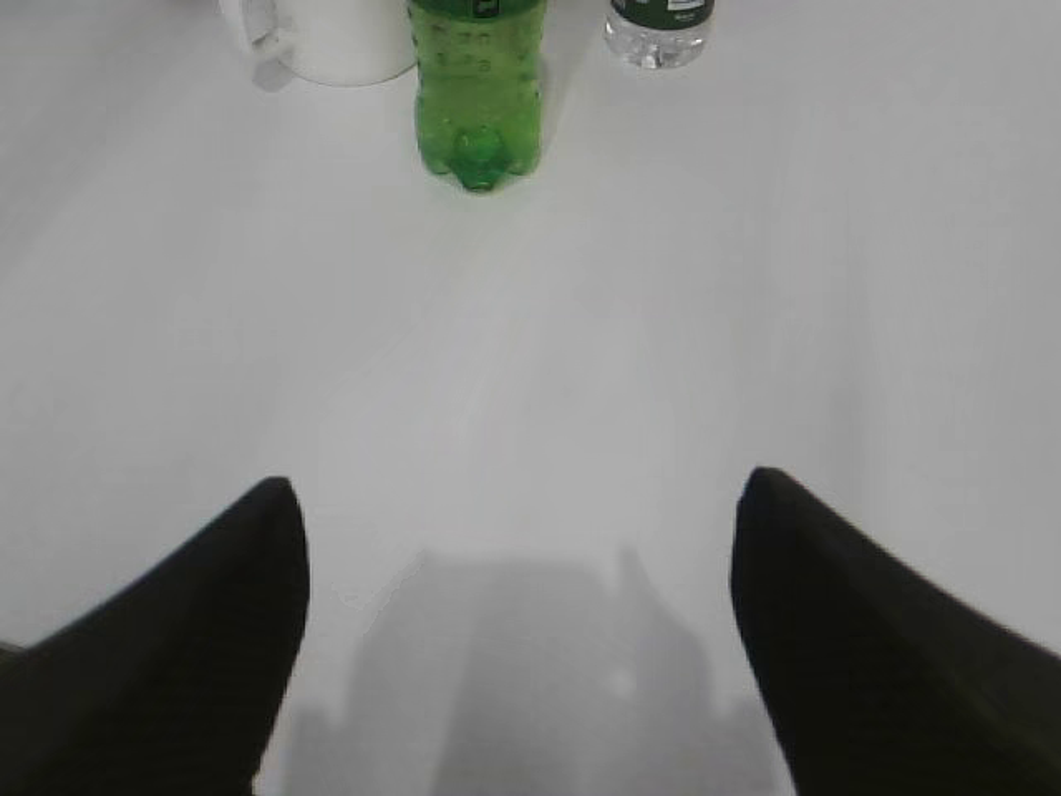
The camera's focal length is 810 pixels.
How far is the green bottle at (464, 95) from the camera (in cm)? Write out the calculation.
Physical size ≈ 5.3 cm
Edges: (418, 95), (539, 95)
Size in the image = 539 - 418 = 121 px
Depth = focal length * physical size / size in the image = 810 * 5.3 / 121 = 35.5 cm
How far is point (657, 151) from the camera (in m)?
0.40
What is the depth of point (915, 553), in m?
0.29
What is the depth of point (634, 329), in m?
0.34
